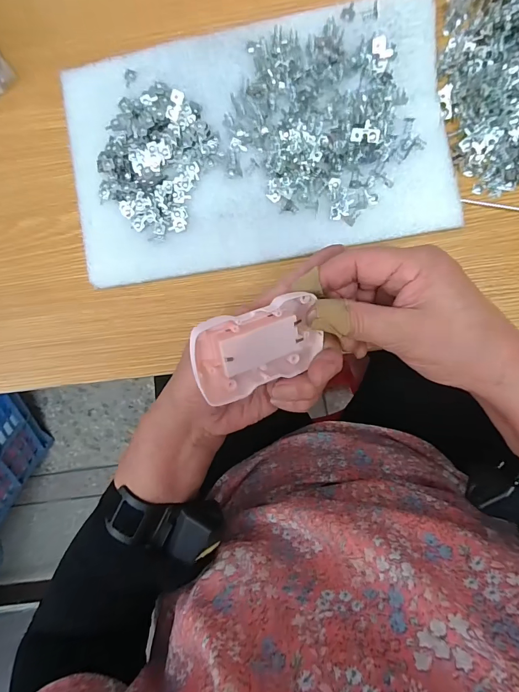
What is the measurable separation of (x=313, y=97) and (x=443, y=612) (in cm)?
35.4

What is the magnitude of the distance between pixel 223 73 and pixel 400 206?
0.588 ft

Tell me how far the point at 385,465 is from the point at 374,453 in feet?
0.051

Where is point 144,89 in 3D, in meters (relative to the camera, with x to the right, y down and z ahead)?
(-0.095, -0.214, 0.304)

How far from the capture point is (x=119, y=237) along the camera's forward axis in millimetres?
310

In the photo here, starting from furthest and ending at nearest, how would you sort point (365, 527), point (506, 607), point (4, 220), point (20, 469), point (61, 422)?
1. point (61, 422)
2. point (20, 469)
3. point (4, 220)
4. point (365, 527)
5. point (506, 607)

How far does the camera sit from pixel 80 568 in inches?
12.18

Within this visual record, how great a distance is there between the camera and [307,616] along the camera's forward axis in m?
0.223

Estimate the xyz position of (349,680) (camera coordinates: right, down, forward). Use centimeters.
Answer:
(4.6, 17.0, 18.5)

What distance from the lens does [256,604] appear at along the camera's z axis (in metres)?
0.235

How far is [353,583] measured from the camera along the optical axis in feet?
0.784

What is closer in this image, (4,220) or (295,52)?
(295,52)

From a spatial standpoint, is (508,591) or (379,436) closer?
(508,591)

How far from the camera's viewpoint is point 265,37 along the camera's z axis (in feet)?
0.957

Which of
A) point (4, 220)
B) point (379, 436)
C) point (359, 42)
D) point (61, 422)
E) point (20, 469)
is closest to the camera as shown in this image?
point (359, 42)

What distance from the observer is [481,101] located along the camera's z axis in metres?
0.275

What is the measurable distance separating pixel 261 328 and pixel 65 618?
0.297 metres

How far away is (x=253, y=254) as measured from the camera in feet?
1.002

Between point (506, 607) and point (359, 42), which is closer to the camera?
point (506, 607)

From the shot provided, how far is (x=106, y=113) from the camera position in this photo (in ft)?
1.011

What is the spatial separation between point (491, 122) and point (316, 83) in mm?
137

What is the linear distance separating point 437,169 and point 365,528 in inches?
10.73

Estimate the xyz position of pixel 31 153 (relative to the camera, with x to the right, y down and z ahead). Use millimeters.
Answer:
(-202, -171, 324)
